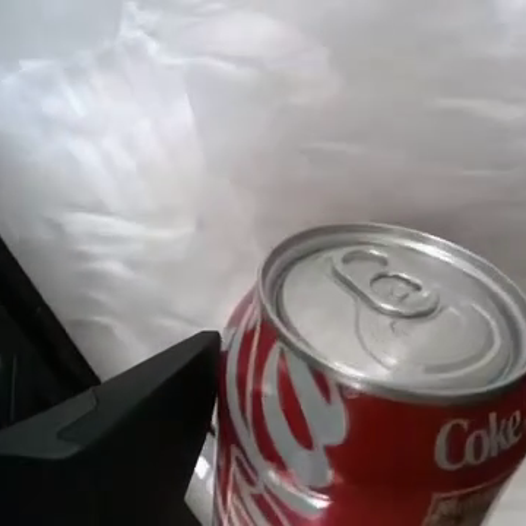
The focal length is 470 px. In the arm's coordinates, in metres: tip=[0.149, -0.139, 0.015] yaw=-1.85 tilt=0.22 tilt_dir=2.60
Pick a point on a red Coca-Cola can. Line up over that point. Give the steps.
Red Coca-Cola can: at (379, 415)
Spot straight below the gripper: (370, 349)
Gap right in the image ≈ 0.001 m
Gap up in the image ≈ 0.013 m (as if seen from straight overhead; perspective puts the point's pixel below the landing spot)
Image right, in the arm's axes = (cos(yaw), sin(yaw)) = (cos(-1.85), sin(-1.85)) = (-0.276, -0.961)
Image up, in the arm's axes = (-sin(yaw), cos(yaw)) = (0.961, -0.276)
Move = gap right × image right + gap up × image up = 0.001 × (-0.276, -0.961) + 0.013 × (0.961, -0.276) = (0.012, -0.005) m
Target = tip + move = (0.149, -0.139) + (0.012, -0.005) = (0.161, -0.144) m
Distance to move = √(0.012² + (-0.005)²) = 0.013 m
Lined up before moving (within 0.02 m)? 0.013 < 0.02, so yes
